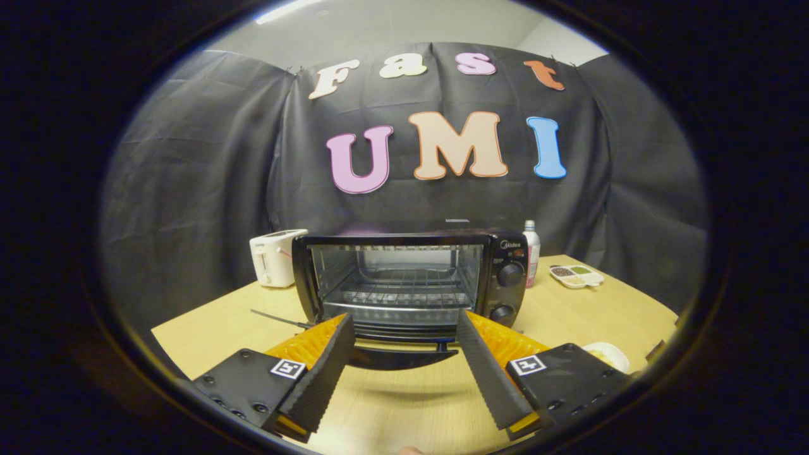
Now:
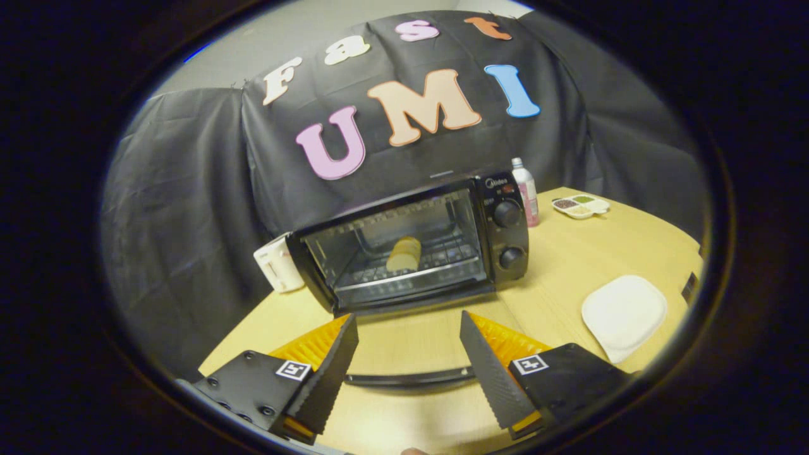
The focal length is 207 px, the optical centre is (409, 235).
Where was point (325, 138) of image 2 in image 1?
[354, 150]
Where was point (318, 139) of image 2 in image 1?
[348, 149]
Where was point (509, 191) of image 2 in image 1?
[519, 255]
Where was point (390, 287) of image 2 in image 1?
[376, 314]
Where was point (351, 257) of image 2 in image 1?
[346, 275]
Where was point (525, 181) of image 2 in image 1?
[532, 245]
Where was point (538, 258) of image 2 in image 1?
[523, 317]
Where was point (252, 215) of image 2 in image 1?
[260, 201]
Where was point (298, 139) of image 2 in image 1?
[329, 143]
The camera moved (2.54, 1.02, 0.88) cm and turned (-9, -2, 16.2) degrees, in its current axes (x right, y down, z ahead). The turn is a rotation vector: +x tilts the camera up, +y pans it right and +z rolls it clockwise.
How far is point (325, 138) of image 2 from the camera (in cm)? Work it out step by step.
Same point in image 1: (354, 150)
Lens distortion: too large to triangulate
Depth by eye ≈ 69.9 cm
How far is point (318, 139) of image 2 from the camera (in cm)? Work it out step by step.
Same point in image 1: (348, 149)
Lens distortion: too large to triangulate
Depth by eye ≈ 70.1 cm
